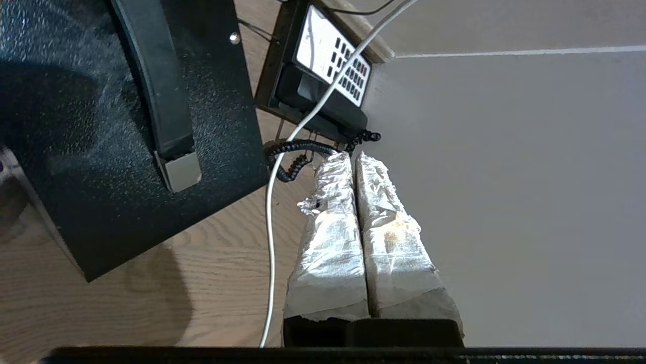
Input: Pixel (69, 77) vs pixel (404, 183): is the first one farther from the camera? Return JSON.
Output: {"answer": false}
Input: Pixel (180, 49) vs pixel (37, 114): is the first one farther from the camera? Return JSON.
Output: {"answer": true}
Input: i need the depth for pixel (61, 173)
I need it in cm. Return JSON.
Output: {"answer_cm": 18.6}
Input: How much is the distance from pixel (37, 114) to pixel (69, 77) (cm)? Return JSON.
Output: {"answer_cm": 2.6}
